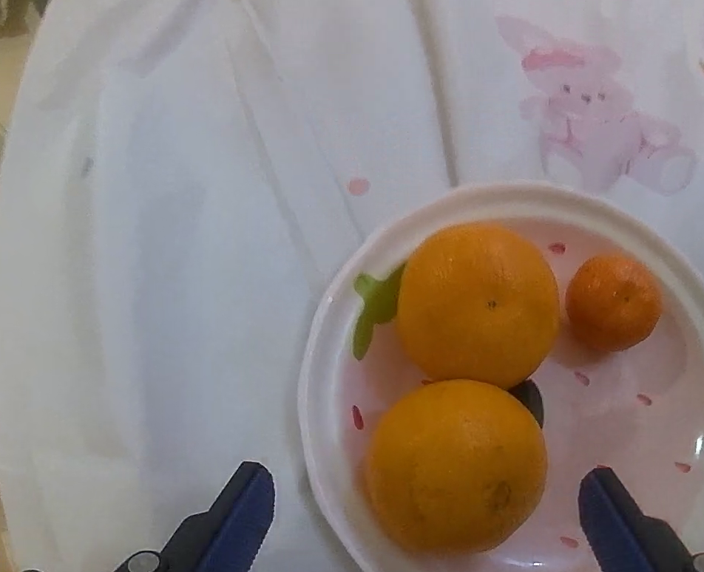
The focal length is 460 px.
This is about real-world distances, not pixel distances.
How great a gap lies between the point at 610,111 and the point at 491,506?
0.24 m

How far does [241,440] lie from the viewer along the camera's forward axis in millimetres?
162

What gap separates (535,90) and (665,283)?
0.14 metres

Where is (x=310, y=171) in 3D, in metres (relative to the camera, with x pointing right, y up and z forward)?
(-0.021, 0.055, 0.216)

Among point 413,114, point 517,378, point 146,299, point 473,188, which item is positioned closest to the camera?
point 517,378

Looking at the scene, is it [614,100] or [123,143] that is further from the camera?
[614,100]

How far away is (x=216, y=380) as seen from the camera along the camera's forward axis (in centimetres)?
17.1

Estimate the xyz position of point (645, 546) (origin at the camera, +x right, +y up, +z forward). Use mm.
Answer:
(55, -48, 62)

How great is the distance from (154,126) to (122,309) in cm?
10.0

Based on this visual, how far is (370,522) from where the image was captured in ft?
0.48

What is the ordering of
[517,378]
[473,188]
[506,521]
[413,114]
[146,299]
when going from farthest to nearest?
[413,114] > [473,188] > [146,299] > [517,378] > [506,521]

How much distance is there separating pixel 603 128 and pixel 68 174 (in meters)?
0.30

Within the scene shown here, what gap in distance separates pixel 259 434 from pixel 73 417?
0.08m

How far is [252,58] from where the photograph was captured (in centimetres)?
24.7

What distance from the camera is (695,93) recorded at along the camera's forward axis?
0.783 ft

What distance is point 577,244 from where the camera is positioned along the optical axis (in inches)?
7.61

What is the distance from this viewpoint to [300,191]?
21.2 cm

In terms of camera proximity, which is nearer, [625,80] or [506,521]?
[506,521]

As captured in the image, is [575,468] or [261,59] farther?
[261,59]

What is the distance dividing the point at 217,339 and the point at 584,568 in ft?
0.59

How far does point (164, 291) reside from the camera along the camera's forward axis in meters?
0.18

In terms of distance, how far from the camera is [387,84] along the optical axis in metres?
0.24

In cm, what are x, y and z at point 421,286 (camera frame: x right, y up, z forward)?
(2.4, 0.0, 15.6)
